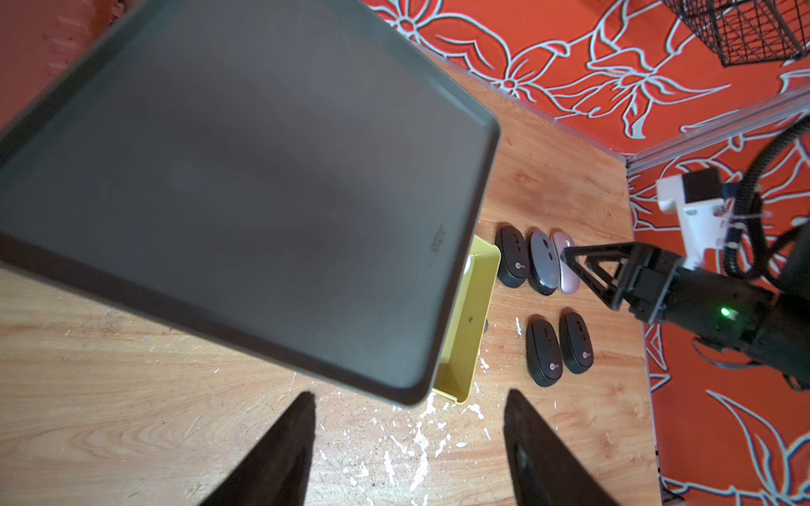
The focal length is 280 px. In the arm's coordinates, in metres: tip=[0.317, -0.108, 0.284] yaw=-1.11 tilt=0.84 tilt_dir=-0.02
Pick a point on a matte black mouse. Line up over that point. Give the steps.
Matte black mouse: pixel (513, 269)
Spot straight below the gripper: (357, 378)
Error right in the picture: about 0.312 m
Error up in the picture: about 0.104 m
Picture right, in the arm's axes = (cos(yaw), sin(yaw)) = (cos(-1.11), sin(-1.11)) = (0.445, -0.896)
Picture up, in the arm's axes = (-sin(yaw), cos(yaw)) = (0.896, 0.445)
Move = error right * picture right + error up * picture up = 0.312 * (0.445, -0.896) + 0.104 * (0.896, 0.445) = (0.232, -0.233) m
Target = tip + move = (0.317, -0.108) + (0.232, -0.233) = (0.549, -0.341) m
Distance to move = sqrt(0.232^2 + (-0.233)^2) = 0.329 m
Lined up already (within 0.02 m)? 0.329 >= 0.02, so no
